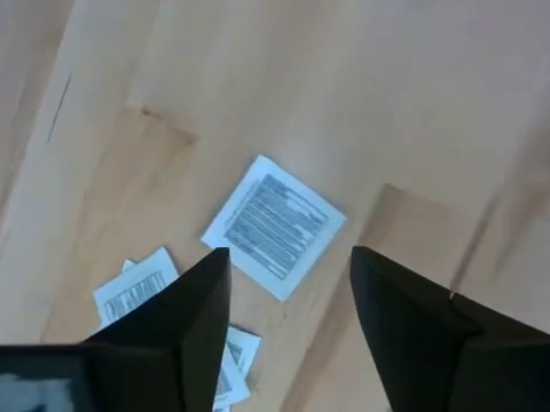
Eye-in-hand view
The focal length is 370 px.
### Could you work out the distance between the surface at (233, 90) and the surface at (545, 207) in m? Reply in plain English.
Estimated: 0.143 metres.

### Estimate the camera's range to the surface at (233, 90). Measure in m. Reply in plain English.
Estimated at 0.173 metres.

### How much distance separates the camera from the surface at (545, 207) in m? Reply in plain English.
I'd say 0.155 metres.

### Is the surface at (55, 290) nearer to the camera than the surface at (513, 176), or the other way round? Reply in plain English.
The surface at (513, 176).

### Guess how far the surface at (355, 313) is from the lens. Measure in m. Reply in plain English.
0.170 metres, roughly.

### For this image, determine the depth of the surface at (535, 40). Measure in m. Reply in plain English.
That's 0.153 metres.

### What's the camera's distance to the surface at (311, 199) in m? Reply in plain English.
I'd say 0.170 metres.

